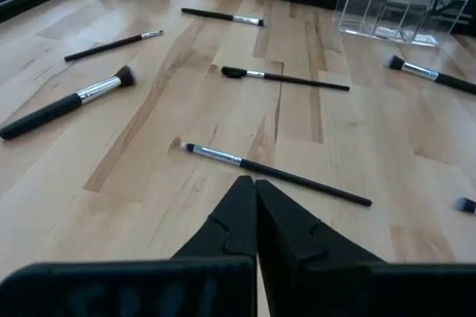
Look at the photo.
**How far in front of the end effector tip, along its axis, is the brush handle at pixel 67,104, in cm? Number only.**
17.7

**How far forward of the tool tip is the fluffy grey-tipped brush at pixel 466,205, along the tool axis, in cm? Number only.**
12.2

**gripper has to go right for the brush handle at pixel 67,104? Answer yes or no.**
No

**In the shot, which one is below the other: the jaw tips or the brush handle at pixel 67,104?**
The jaw tips

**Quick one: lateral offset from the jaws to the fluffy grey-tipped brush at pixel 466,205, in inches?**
6.7 to the right

